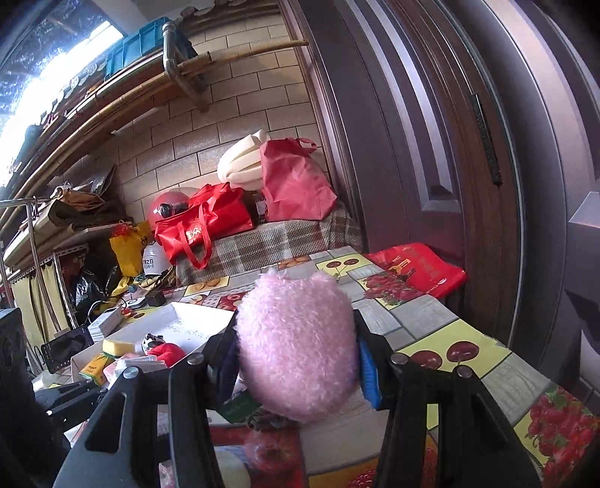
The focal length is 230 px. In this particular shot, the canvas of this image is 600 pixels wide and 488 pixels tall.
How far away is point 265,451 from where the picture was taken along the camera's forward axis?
0.487 ft

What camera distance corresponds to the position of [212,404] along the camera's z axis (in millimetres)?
64

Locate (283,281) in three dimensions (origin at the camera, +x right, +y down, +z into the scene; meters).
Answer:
(-0.007, 0.013, 0.112)

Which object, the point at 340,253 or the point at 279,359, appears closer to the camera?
the point at 279,359

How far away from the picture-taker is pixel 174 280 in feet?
3.051

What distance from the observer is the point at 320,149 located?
1.049 meters

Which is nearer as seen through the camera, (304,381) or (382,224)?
(304,381)

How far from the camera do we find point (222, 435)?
0.170m

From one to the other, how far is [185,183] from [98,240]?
68.2cm

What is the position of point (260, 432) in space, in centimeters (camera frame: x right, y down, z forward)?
(-3.5, 16.9, 17.2)

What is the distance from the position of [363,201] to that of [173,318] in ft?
2.334

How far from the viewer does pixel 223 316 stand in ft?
1.231

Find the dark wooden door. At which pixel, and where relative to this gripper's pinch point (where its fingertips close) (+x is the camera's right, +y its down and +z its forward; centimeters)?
(431,150), offset (39.2, -34.2, 41.8)

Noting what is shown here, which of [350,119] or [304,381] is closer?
[304,381]

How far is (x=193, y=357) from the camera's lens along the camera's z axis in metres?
0.076

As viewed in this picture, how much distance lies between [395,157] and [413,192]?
159 millimetres

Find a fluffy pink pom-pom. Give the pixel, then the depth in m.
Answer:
(296, 345), 0.084 m

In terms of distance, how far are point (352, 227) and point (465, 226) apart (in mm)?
408

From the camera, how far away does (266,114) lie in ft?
3.491
